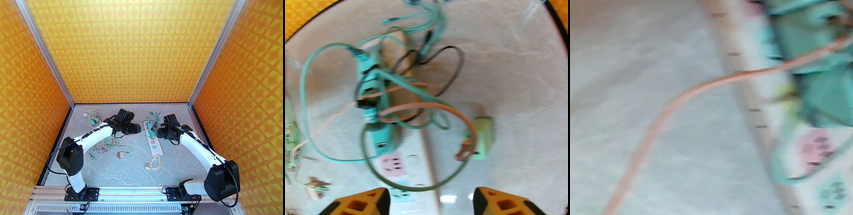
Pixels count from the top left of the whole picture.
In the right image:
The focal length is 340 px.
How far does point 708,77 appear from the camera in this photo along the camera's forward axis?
0.786ft

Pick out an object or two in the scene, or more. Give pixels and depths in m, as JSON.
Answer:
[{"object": "socket", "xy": [833, 199], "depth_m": 0.252}, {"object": "plugs", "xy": [802, 6], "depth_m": 0.189}]

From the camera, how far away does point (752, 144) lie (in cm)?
25.5

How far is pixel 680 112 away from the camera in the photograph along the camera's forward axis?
0.757 feet

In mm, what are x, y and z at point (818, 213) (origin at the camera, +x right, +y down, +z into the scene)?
(81, 82, 245)

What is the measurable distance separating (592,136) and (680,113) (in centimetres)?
6.3

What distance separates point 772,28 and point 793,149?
86mm

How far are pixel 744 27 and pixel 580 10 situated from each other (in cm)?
11.1

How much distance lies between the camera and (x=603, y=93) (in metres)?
0.208

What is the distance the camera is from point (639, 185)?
0.218 m

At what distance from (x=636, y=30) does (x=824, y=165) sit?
0.169 m

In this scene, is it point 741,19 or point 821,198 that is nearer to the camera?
point 741,19

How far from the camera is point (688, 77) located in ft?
0.765

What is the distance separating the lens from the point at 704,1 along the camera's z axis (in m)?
0.234

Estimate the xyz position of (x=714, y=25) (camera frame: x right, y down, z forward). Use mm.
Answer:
(1, -58, 241)

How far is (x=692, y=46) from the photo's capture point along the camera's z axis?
9.20 inches

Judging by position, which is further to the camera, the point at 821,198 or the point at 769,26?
the point at 821,198

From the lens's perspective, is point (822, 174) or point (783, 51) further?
point (822, 174)
